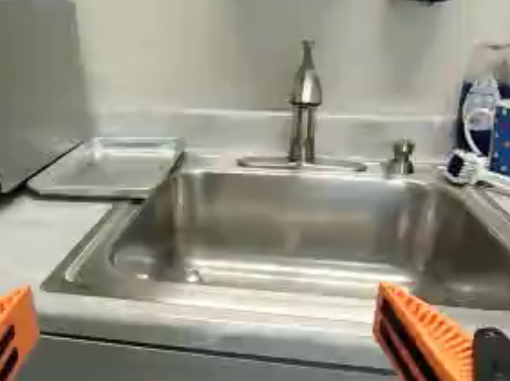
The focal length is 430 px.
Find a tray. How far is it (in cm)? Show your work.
Position in the image: (105, 167)
Edge pixels: (49, 167), (174, 167)
Apparent size = 174 - 49 = 125 px
True size ~ 23.6 cm
Distance from the camera = focal length * true size / apparent size = 430 * 23.6 / 125 = 81.2 cm
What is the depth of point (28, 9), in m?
0.71
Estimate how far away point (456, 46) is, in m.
0.84
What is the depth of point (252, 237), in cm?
88.9
